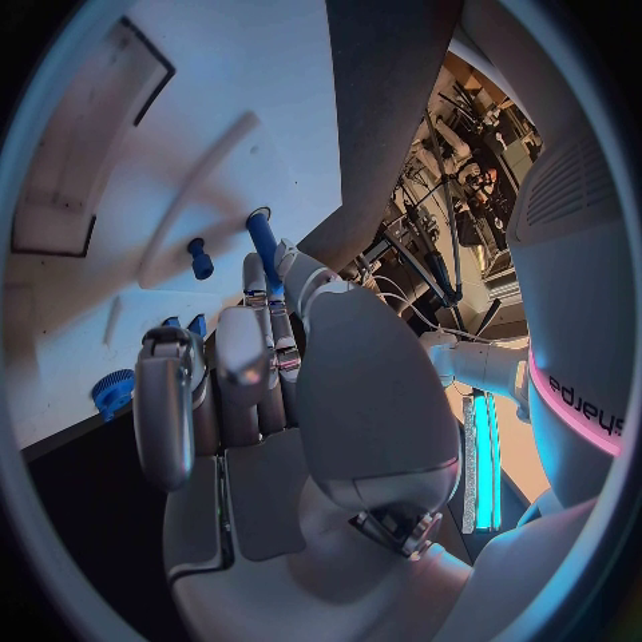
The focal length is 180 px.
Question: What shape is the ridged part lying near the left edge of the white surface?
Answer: Round, with a toothed rim

Question: Depth of the spot at (x=199, y=258) from the viewer?
Answer: about 10cm

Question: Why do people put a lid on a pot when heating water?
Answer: A lid traps heat, so the water boils faster.

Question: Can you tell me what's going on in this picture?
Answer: A grey robotic hand reaches over a white work surface with a few small parts on it, while a cluttered room with equipment shows in the background.

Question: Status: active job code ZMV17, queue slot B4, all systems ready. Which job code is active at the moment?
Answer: ZMV17

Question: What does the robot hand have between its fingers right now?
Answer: It is holding a blue cylindrical piece.

